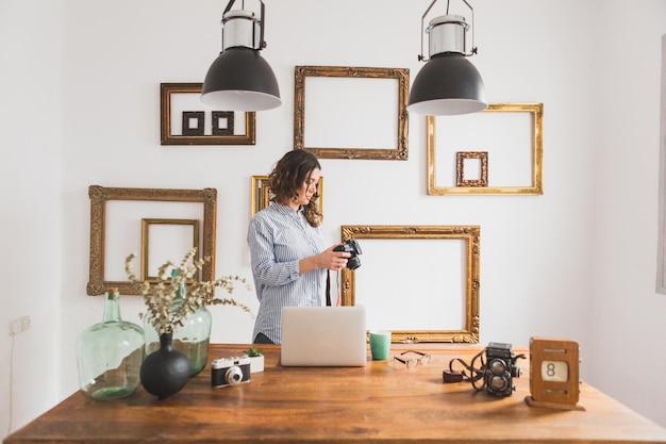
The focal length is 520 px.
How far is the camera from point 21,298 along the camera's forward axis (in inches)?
109

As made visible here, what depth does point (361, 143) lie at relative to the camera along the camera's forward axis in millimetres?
3256

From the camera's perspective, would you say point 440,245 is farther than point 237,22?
Yes

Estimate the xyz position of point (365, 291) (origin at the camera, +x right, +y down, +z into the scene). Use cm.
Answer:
(20, 44, 327)

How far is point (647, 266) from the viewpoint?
2.81m

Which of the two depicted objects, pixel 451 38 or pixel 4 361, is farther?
pixel 4 361

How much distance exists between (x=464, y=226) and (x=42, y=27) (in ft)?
9.02

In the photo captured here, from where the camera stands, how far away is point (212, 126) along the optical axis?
3.21m

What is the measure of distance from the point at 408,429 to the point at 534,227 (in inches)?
92.8

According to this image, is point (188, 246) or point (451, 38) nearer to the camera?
point (451, 38)

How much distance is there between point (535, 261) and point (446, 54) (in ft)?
5.88

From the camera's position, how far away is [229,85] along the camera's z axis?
6.36 feet

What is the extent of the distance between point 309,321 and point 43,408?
2156 millimetres

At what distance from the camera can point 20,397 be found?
110 inches

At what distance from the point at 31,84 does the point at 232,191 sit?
1.23 m

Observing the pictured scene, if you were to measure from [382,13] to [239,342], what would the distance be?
2245 millimetres

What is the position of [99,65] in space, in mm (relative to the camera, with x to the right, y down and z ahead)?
(-1444, -967, 3201)

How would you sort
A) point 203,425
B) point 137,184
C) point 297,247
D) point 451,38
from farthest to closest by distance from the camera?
1. point 137,184
2. point 297,247
3. point 451,38
4. point 203,425

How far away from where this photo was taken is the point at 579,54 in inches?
131

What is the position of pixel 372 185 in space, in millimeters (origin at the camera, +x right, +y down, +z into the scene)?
(251, -228, 3262)

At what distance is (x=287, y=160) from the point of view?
2.51 m

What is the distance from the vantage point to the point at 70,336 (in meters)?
3.19

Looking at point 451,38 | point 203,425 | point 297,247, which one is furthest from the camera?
point 297,247
